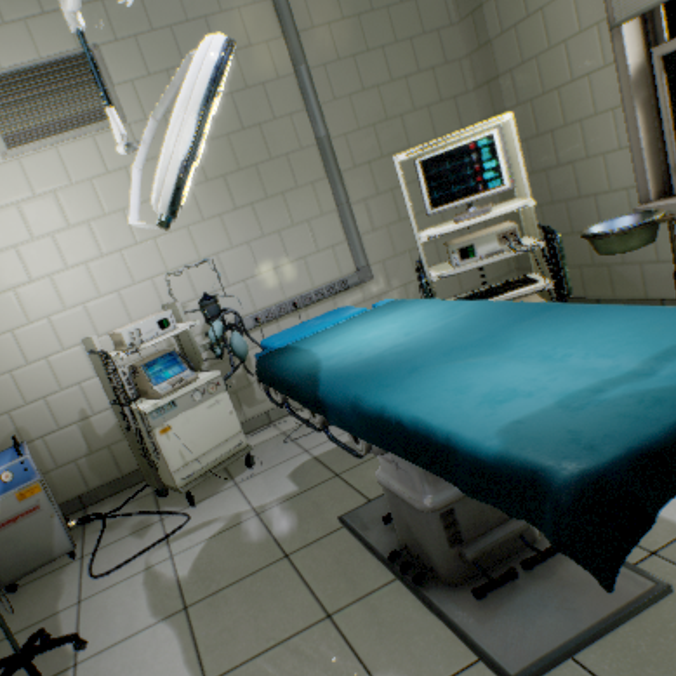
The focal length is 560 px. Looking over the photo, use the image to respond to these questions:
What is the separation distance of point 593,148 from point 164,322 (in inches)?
120

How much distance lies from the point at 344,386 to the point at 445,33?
3938 millimetres

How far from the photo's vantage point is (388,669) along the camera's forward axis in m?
1.72

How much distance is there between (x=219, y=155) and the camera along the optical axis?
398 cm

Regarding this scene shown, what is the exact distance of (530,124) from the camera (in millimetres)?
4395

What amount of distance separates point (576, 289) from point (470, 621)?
11.1ft

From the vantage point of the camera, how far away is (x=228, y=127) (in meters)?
4.00

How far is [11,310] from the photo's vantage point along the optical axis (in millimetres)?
3489

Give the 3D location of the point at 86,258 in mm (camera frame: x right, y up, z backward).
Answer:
(-1731, 540, -3661)

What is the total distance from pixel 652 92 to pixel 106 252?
3.53 metres

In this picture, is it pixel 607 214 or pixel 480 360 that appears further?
pixel 607 214

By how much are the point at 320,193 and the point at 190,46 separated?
1.33m

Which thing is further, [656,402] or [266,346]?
[266,346]

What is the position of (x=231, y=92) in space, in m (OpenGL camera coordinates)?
(-0.77, 1.71, -3.99)

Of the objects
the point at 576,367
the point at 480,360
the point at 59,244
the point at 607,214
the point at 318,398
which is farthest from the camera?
the point at 607,214

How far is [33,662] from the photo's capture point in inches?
87.1

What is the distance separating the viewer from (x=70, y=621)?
2.44 meters

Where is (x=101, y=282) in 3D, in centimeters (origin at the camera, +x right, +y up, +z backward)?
(-165, 38, -371)

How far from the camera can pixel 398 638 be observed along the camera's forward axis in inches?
72.3

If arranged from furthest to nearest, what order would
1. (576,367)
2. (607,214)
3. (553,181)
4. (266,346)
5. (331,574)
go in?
(553,181)
(607,214)
(266,346)
(331,574)
(576,367)

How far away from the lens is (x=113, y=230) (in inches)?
147

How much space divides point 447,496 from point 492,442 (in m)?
0.88

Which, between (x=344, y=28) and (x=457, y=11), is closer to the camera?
(x=344, y=28)
